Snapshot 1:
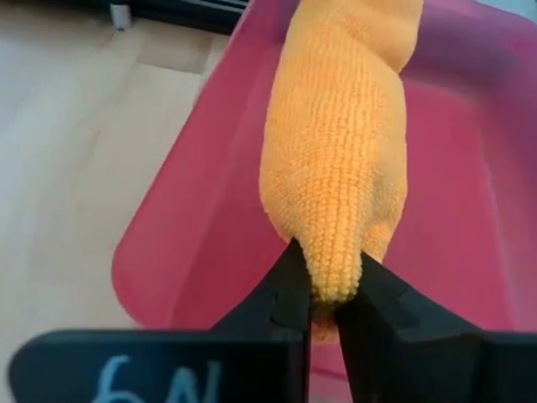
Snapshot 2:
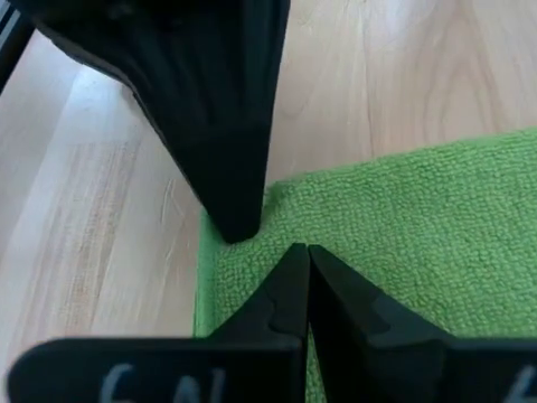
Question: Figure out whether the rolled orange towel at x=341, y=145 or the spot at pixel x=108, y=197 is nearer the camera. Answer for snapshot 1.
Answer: rolled orange towel at x=341, y=145

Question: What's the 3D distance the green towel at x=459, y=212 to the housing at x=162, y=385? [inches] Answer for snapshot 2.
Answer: 4.0

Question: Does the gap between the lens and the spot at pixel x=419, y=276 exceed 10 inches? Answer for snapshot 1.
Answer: nope

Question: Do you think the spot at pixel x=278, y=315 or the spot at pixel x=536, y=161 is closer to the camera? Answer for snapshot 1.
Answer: spot at pixel x=278, y=315

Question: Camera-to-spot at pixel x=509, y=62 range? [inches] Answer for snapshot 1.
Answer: 10.4

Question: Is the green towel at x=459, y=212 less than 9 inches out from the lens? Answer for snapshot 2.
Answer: yep

